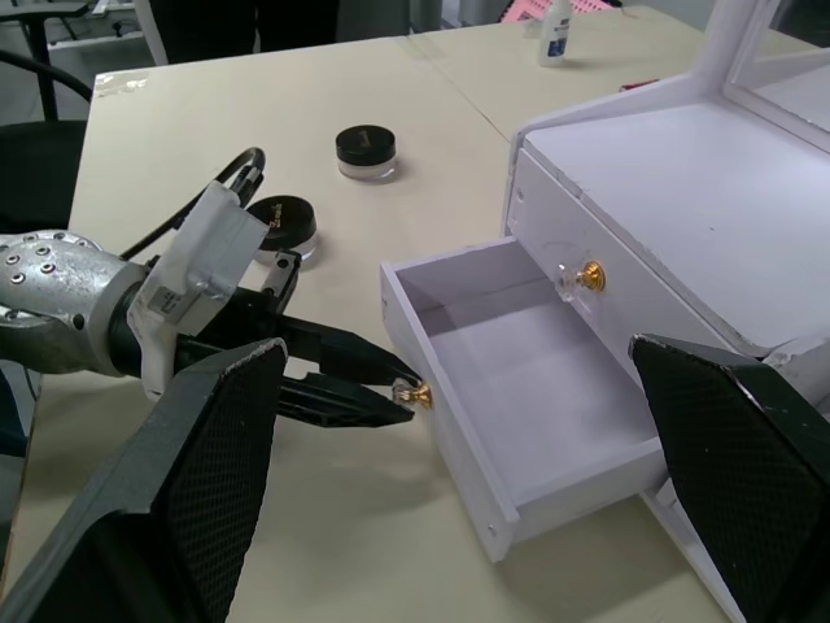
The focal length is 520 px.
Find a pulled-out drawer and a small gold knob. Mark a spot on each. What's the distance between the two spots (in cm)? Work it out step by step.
Pulled-out drawer: at (546, 435), depth ~ 27.8 cm
Small gold knob: at (407, 395), depth ~ 25.4 cm
Offset across the image ~ 7.9 cm
Depth offset = 27.8 - 25.4 = 2.4 cm
Total distance = sqrt(offset across the image**2 + depth offset**2) = sqrt(7.9**2 + 2.4**2) = 8.3 cm
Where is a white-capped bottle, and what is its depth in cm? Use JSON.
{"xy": [554, 35], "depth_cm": 63.0}
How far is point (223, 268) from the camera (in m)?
0.196
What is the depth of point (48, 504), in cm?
25.7
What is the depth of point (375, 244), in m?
0.400
